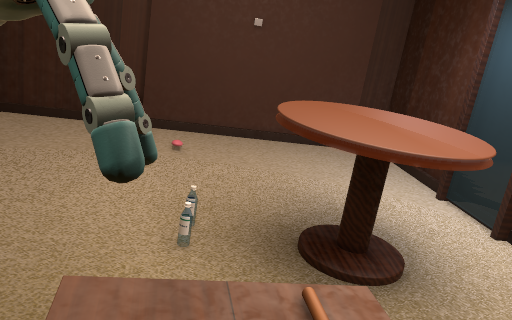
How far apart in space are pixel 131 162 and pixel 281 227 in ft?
8.630

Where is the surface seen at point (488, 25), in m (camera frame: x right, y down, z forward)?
(1.762, -1.019, 3.388)

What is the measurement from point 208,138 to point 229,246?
7.247ft

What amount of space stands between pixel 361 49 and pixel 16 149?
3403 millimetres

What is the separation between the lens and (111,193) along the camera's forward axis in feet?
9.352

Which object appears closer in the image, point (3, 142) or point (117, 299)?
point (117, 299)

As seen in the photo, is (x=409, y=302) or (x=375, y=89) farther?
(x=375, y=89)

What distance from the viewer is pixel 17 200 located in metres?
2.553

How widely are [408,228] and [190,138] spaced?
2.253m

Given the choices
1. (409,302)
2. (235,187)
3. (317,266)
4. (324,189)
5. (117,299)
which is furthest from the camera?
(324,189)

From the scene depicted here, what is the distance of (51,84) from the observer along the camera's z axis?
436.6 cm

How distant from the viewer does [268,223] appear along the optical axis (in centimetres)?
279.3

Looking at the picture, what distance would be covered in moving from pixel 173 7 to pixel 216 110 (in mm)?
1085

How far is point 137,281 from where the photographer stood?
0.659m

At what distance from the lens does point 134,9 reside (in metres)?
4.288

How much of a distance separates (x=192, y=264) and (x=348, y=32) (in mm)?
3322

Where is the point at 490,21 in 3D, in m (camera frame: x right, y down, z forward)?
(1.768, -1.044, 3.371)

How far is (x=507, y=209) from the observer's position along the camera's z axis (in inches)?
120.13

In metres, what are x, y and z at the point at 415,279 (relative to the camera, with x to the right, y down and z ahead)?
(0.859, 0.644, 2.408)

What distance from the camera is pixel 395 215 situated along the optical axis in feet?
10.744

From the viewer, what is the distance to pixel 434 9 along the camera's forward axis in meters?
4.395

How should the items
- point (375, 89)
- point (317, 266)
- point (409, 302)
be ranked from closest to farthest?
1. point (409, 302)
2. point (317, 266)
3. point (375, 89)

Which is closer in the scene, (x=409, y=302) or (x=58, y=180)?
(x=409, y=302)
